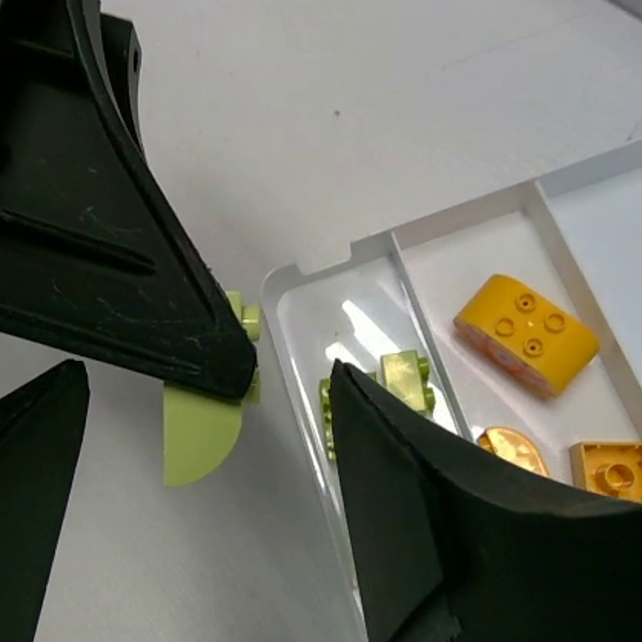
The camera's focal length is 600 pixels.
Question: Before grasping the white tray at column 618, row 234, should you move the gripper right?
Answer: Yes.

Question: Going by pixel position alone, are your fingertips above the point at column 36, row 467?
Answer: Yes.

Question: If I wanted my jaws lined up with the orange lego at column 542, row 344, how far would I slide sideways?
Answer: The lateral move that lines the hand up with the orange lego at column 542, row 344 is 15 cm to the right.

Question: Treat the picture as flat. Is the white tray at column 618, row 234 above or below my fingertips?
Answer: The white tray at column 618, row 234 appears above the fingertips in the picture.

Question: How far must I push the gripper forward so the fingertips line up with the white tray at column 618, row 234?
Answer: Moving straight along its axis, the tool tip reaches the level of the white tray at column 618, row 234 after 16 cm.

